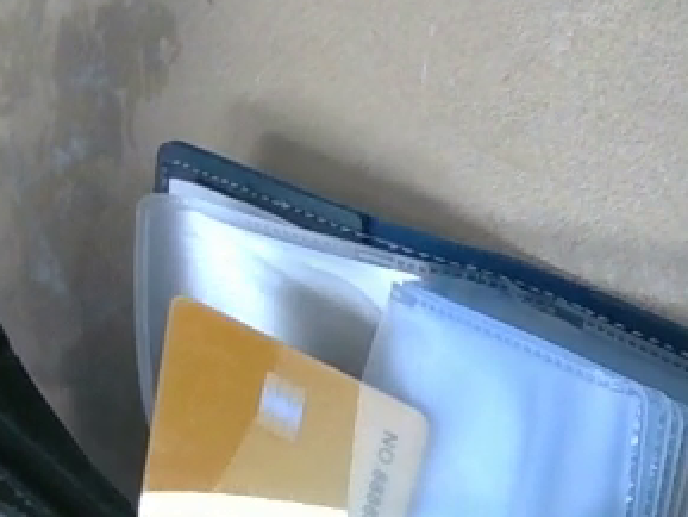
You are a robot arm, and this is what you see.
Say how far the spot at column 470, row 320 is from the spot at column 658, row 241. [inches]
1.2 inches
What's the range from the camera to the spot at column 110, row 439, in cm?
27.9 centimetres
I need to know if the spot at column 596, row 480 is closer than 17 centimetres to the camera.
yes
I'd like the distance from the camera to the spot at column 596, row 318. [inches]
6.0 inches
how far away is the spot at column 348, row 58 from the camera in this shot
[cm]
20.3 centimetres
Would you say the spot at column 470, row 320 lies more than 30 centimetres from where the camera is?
no
